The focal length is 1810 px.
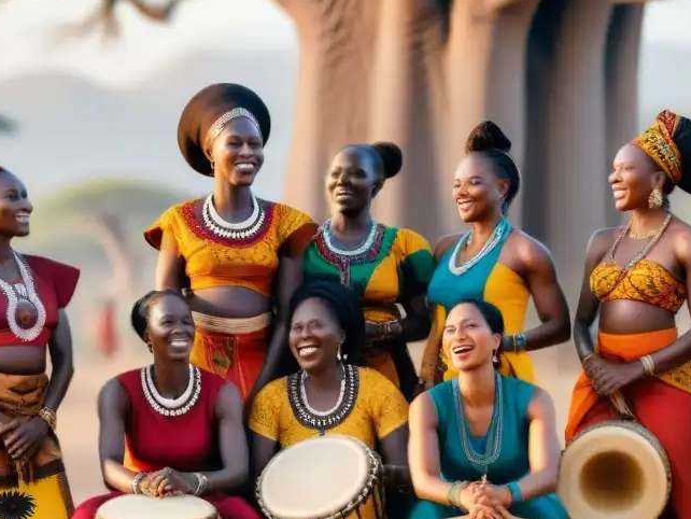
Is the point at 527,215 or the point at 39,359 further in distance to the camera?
the point at 527,215

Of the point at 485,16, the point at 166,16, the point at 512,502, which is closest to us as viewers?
the point at 512,502

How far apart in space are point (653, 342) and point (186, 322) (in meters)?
1.71

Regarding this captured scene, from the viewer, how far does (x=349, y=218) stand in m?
7.07

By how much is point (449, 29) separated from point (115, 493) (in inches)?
422

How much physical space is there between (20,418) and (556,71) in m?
11.3

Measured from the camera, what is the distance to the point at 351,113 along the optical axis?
17.3m

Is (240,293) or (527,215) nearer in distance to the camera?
(240,293)

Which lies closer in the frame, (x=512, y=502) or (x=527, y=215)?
(x=512, y=502)

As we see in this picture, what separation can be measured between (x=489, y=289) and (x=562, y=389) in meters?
11.2

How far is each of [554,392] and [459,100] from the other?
3.29 meters

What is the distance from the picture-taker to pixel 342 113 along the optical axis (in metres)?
17.3

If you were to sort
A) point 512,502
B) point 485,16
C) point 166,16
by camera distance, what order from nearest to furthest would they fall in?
point 512,502, point 485,16, point 166,16

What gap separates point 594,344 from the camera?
696cm

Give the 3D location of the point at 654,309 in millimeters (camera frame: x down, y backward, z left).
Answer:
(184, -6627, -1138)

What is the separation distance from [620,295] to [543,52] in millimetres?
10982

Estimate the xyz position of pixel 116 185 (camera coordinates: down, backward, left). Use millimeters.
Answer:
(-2423, -59781, 7515)

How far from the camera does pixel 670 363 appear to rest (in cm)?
653

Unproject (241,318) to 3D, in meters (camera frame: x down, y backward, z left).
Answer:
(0.22, -6.85, 0.39)

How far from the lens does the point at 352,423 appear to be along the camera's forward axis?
6.59m

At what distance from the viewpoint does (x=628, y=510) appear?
21.2 ft

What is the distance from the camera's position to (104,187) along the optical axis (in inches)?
2350

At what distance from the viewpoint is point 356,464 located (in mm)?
6315
